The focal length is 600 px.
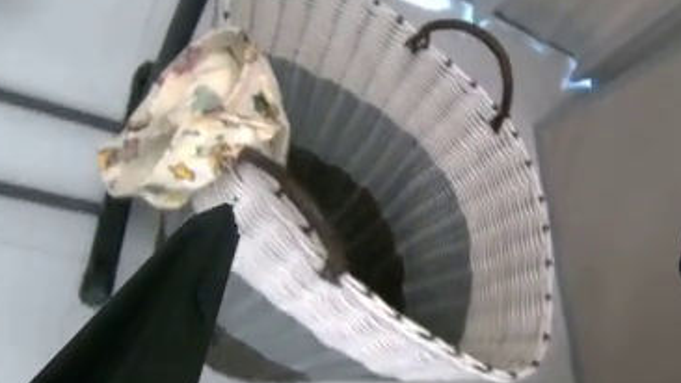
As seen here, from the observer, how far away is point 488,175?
746mm

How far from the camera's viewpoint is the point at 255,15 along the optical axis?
0.742 metres

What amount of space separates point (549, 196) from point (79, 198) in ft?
3.290

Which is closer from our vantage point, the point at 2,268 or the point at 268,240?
the point at 268,240

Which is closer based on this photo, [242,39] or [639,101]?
[242,39]

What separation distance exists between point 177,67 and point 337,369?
0.378 meters

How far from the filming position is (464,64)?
57.90 inches

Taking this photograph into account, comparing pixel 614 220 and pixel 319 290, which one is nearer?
pixel 319 290

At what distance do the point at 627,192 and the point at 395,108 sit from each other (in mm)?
700

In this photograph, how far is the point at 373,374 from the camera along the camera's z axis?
0.683 meters

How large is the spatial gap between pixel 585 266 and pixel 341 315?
34.18 inches

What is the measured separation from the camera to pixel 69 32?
3.340 feet

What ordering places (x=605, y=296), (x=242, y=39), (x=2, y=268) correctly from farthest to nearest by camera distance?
(x=605, y=296)
(x=2, y=268)
(x=242, y=39)

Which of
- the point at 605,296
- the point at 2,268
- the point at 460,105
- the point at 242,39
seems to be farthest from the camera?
the point at 605,296

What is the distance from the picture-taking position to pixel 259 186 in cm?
53.0

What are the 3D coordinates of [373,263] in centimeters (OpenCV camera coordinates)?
(5.3, 11.2, 94.1)

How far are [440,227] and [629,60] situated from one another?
1064mm

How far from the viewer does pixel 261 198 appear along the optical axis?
535 millimetres

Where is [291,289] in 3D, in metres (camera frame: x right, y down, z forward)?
(-0.046, 0.096, 0.596)

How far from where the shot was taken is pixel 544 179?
4.713 ft

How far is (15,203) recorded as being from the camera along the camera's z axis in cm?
87.0

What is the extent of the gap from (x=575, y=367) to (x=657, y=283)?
0.819 ft

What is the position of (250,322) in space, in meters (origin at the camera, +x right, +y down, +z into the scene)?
(-0.102, 0.152, 0.704)
